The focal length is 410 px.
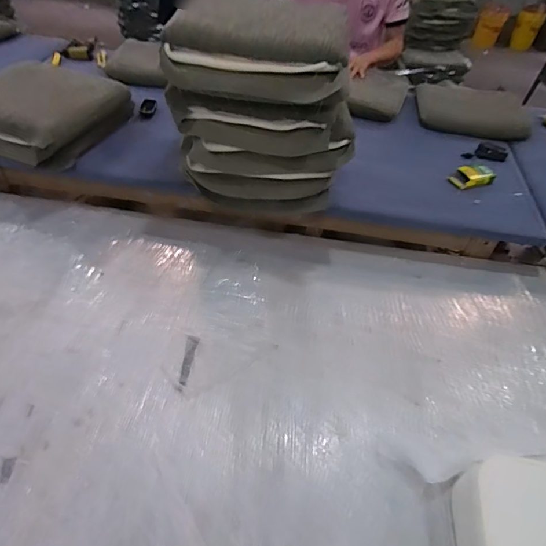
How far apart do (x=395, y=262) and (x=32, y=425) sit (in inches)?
42.36

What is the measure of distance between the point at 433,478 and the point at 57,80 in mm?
1528

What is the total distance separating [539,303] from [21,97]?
167.7 cm

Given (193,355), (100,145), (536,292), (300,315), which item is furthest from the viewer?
(100,145)

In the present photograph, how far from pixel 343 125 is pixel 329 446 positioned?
0.805 metres

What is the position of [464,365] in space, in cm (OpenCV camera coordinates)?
(50.3, 24.4, 103.6)

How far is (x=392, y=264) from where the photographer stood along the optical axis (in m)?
1.301

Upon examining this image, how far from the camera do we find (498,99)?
1763 millimetres

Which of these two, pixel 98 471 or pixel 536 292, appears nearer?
pixel 98 471

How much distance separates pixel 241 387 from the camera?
946 millimetres

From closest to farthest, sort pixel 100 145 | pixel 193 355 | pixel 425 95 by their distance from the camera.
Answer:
pixel 193 355 < pixel 100 145 < pixel 425 95

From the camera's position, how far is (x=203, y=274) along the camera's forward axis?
1.218 metres

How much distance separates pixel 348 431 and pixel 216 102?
0.857 m

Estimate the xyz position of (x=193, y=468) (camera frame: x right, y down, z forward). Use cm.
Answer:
(-16.6, 40.7, 80.5)

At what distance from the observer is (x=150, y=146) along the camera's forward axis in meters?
1.401

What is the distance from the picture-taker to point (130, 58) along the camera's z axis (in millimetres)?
1780

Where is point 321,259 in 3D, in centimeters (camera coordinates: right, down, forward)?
(15.5, -3.7, 130.1)

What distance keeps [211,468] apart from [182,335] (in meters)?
0.356

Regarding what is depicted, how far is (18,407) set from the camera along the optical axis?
0.879 metres

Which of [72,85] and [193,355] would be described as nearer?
[193,355]

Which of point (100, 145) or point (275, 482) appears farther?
point (100, 145)

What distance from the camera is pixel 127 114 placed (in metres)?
1.575

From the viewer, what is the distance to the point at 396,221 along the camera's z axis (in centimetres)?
143.4
